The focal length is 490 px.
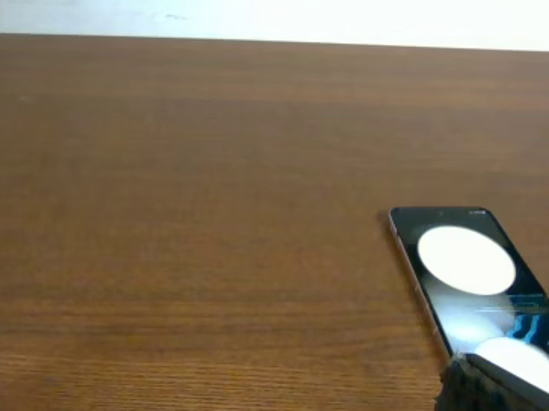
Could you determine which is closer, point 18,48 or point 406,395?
point 406,395

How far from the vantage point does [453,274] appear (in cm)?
30.2

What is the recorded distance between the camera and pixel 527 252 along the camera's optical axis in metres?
0.330

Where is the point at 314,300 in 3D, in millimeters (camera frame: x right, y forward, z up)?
(22, 281, -54)

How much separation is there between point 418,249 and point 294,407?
0.136 m

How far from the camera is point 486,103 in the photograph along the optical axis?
49.3 cm

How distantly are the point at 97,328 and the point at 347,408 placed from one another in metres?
0.132

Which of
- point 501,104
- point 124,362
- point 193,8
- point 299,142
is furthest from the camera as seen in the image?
point 193,8

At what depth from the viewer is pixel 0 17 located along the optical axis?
0.533 metres

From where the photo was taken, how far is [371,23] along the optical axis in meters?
0.575

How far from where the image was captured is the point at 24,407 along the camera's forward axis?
0.214m

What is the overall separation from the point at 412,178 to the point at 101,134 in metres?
0.251

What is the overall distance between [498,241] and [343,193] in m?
0.104

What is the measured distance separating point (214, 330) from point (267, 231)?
8.6 cm

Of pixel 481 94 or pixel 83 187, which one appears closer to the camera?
pixel 83 187

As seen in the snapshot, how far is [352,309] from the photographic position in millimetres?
279

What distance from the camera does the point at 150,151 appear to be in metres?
0.383

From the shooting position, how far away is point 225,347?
0.251 m

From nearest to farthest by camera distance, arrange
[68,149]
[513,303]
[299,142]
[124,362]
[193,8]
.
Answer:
[124,362], [513,303], [68,149], [299,142], [193,8]

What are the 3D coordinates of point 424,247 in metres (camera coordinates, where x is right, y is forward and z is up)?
(0.093, 0.319, -0.027)

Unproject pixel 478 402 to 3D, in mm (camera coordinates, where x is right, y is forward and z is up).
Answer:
(36, 90, -35)

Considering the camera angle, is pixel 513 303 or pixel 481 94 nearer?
pixel 513 303

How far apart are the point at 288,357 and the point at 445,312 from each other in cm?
9.3
